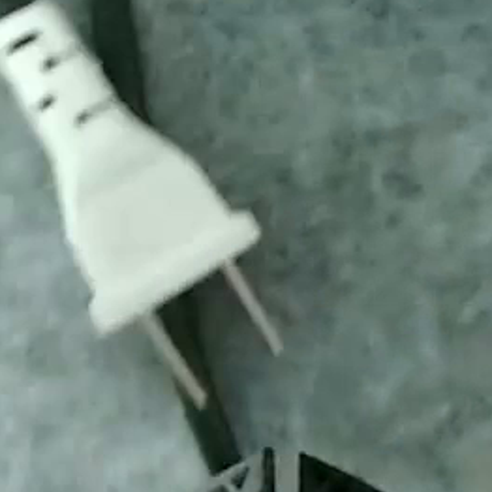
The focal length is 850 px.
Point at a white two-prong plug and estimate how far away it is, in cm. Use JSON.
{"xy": [151, 230], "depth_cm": 9.4}
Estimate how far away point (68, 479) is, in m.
0.117
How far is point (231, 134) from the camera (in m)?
0.101
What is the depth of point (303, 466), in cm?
11.2
